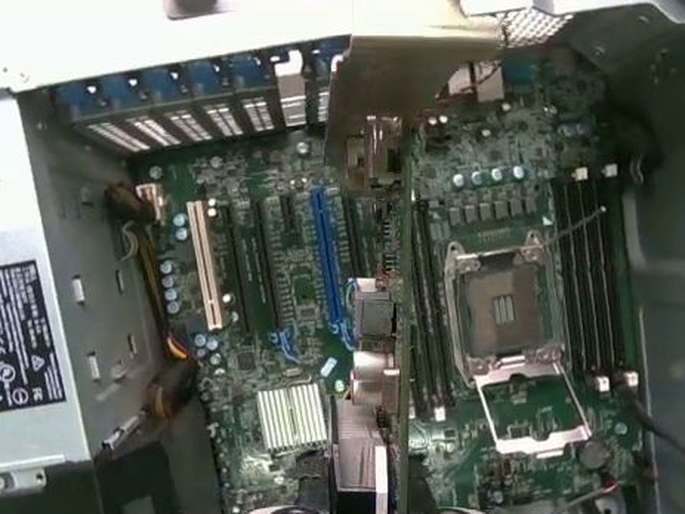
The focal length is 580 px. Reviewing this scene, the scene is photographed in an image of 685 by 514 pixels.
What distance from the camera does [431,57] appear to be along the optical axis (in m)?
0.098

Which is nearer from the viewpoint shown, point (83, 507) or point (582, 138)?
point (83, 507)

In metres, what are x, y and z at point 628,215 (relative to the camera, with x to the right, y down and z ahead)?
(0.197, -0.028, 0.410)

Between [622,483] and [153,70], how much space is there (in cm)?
40.9

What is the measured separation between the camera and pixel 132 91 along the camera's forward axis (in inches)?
11.14

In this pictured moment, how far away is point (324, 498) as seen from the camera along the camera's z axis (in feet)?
0.390

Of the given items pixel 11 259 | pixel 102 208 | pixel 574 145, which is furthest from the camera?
pixel 574 145

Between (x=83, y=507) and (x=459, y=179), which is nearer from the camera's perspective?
(x=83, y=507)

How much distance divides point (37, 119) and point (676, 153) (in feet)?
1.128

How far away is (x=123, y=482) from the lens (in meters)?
0.265

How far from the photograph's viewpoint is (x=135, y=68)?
0.810 ft

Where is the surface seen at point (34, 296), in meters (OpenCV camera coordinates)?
(-0.135, 0.018, 0.251)

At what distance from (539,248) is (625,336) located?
0.090 m

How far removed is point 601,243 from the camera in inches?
16.08

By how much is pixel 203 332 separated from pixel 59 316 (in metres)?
0.147

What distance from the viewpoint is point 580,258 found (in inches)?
16.05

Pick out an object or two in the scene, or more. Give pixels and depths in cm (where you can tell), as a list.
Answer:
- processor socket (506, 304): 40.6 cm
- gpu (397, 311)
- motherboard (506, 193): 40.6 cm

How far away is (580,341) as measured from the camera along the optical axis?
1.339 ft
